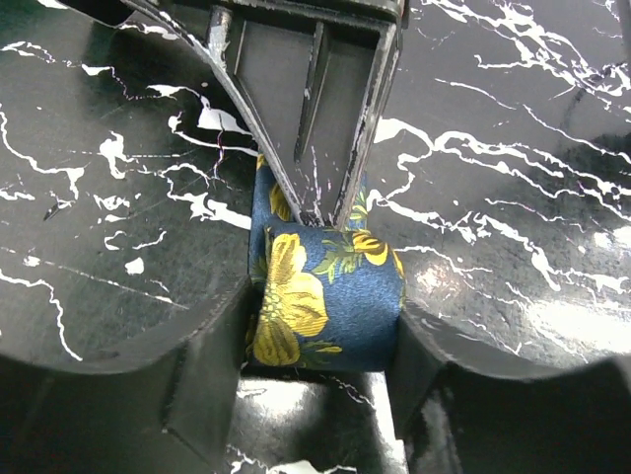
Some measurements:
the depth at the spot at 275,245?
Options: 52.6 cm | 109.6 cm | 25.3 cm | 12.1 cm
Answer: 12.1 cm
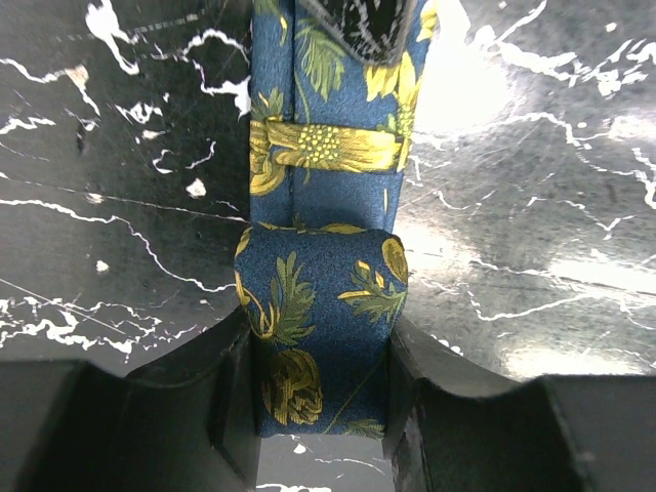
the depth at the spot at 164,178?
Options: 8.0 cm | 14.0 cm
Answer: 14.0 cm
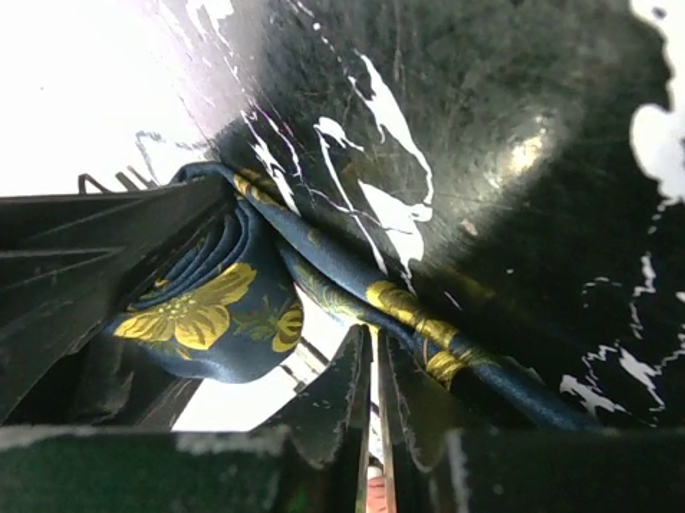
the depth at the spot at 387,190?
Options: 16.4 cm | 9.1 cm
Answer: 9.1 cm
